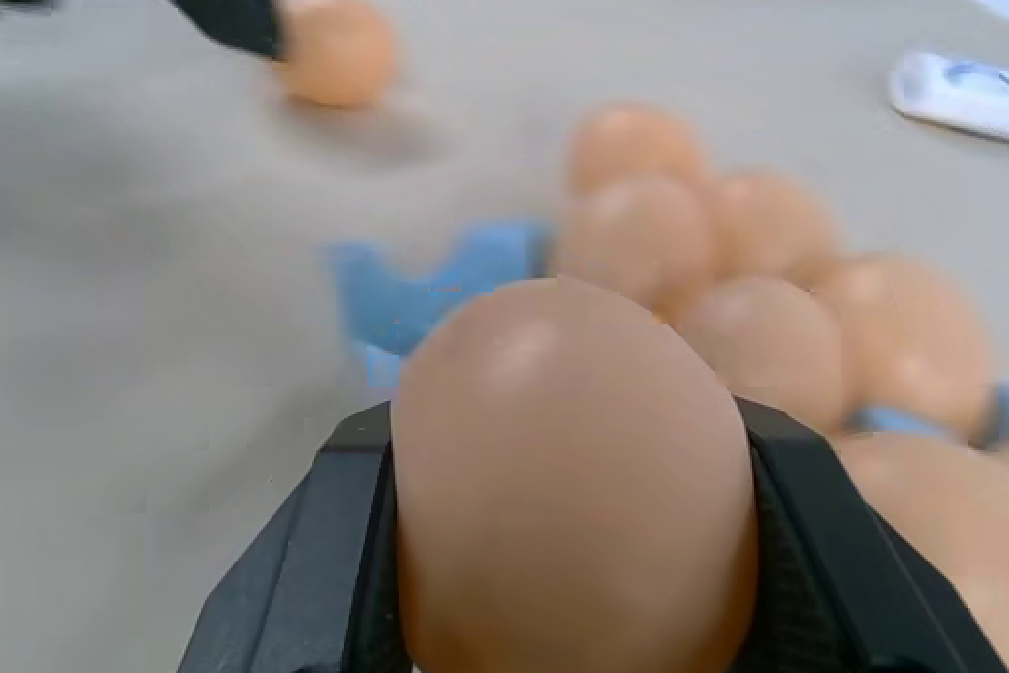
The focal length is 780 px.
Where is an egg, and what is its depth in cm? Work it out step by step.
Pixel: (575, 468)
Endpoints: (398, 519), (751, 504)
Span in the image = √((751 − 398)² + (519 − 504)²) = 353 px
True span ≈ 3.2 cm
Distance from the camera = focal length × true span ÷ span in the image = 780 × 3.2 ÷ 353 = 7.1 cm
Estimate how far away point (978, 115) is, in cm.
41.4
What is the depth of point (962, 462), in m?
0.129
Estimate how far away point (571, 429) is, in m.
0.067
